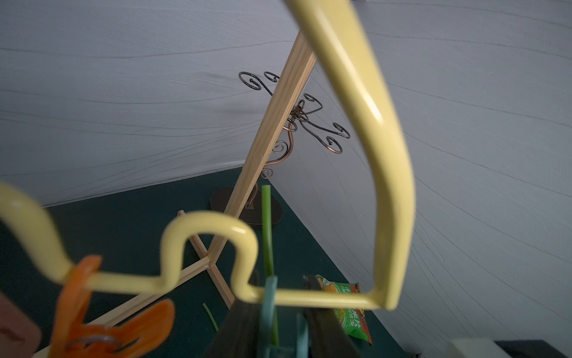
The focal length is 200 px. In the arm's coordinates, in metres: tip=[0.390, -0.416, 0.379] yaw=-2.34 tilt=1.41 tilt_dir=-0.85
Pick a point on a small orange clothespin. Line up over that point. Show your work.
Small orange clothespin: at (78, 339)
Where the gripper would land: (283, 286)
Offset right in the picture: about -0.074 m
Offset up in the picture: about -0.019 m
Picture right, in the arm's axes = (cos(yaw), sin(yaw)) = (cos(-2.34), sin(-2.34)) = (-0.696, -0.718)
Picture up, in the arm's axes = (-sin(yaw), cos(yaw)) = (0.718, -0.696)
Move = offset right * picture right + offset up * picture up = -0.074 * (-0.696, -0.718) + (-0.019) * (0.718, -0.696) = (0.038, 0.066) m
Goal = tip + move = (0.390, -0.416) + (0.038, 0.066) = (0.428, -0.350) m
Distance to move = sqrt(0.038^2 + 0.066^2) = 0.076 m
Lined up before moving (within 0.02 m)? 0.076 >= 0.02, so no
